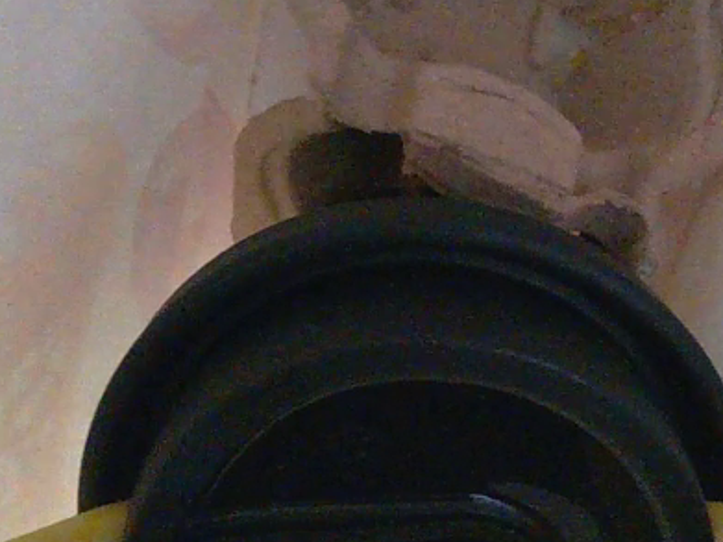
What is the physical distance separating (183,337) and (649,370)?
0.058 meters

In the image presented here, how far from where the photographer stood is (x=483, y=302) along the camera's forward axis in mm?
79

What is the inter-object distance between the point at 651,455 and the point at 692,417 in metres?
0.021

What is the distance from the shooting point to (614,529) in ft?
0.252

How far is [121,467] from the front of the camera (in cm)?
9.3

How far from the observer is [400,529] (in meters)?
0.077

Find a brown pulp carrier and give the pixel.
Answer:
(527,2)

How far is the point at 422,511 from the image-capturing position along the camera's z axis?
0.250ft

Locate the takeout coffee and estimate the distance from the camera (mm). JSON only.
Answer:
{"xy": [407, 394], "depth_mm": 76}

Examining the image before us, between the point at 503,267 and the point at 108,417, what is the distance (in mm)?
51

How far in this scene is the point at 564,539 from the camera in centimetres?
7.7

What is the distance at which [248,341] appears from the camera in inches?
3.20

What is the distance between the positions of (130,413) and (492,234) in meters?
0.049

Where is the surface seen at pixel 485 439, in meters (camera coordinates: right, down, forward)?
(0.013, 0.018, 0.076)

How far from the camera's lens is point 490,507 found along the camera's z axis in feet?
0.252

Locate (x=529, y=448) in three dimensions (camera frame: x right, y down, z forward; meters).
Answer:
(0.018, 0.019, 0.076)
